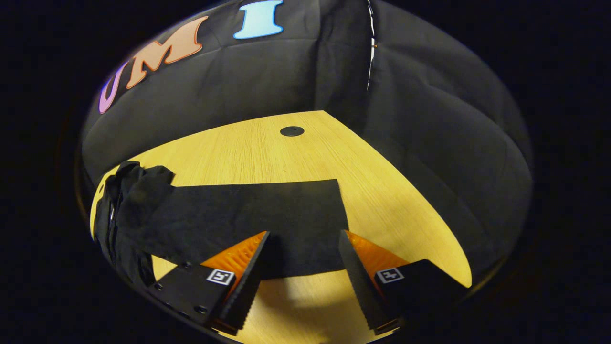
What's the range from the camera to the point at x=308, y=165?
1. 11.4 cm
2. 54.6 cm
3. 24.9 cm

3

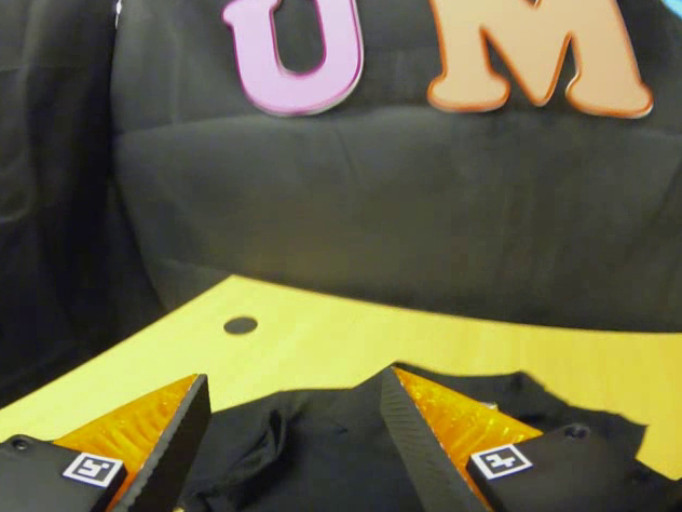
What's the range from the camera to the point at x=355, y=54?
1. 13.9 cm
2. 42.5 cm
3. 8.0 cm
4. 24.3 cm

2

